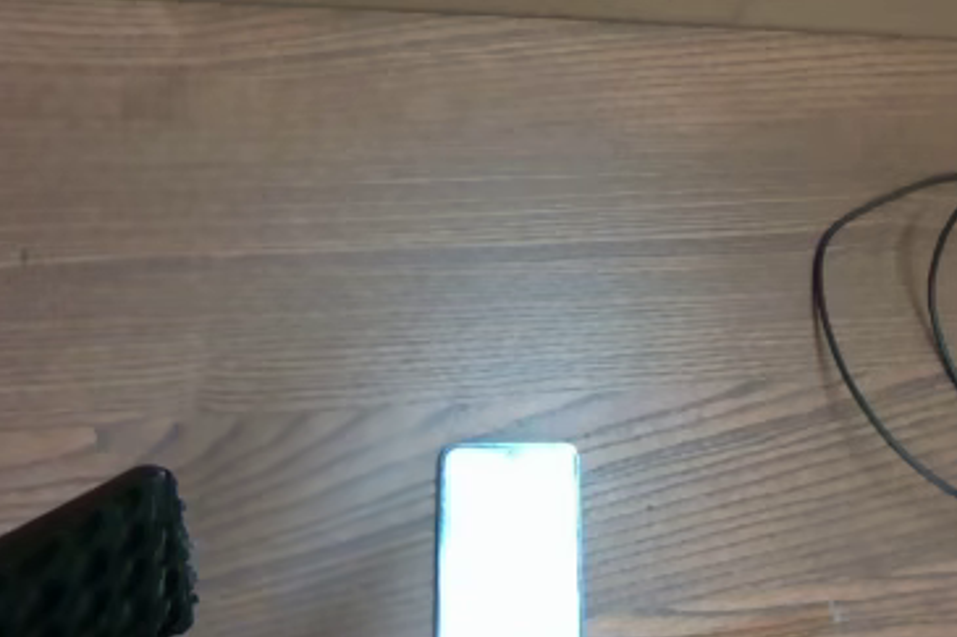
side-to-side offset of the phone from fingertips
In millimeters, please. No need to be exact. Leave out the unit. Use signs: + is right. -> -49
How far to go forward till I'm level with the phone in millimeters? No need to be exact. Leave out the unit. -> 254
